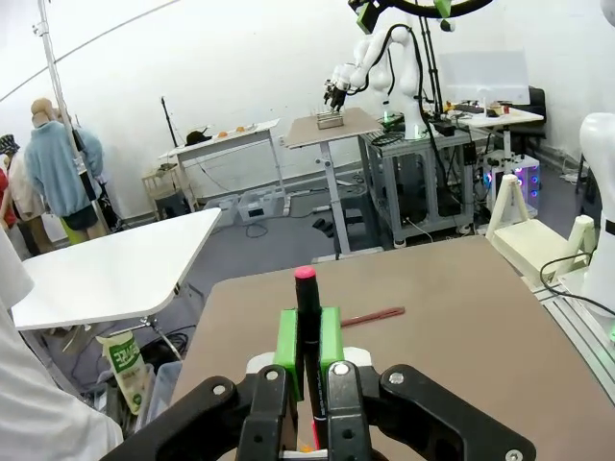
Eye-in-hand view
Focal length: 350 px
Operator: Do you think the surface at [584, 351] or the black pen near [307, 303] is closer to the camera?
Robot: the black pen near [307, 303]
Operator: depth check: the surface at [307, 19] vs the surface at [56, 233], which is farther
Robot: the surface at [56, 233]
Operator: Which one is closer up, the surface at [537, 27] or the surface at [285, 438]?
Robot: the surface at [285, 438]
